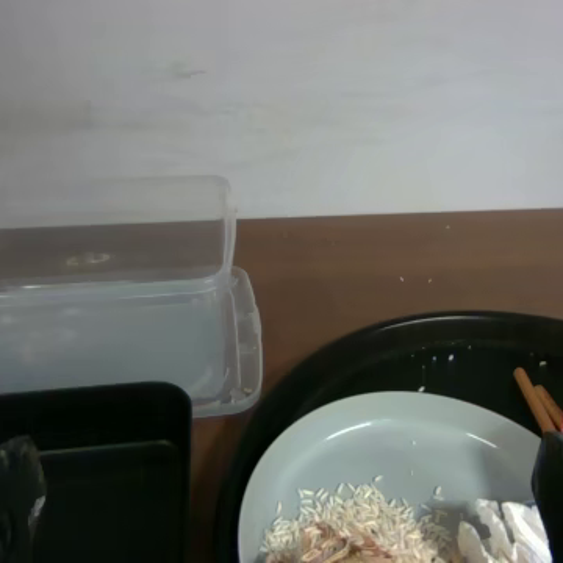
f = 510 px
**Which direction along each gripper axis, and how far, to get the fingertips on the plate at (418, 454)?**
right by 0.076 metres, down by 0.154 metres, forward by 0.157 metres

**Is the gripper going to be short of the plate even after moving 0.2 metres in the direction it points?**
no

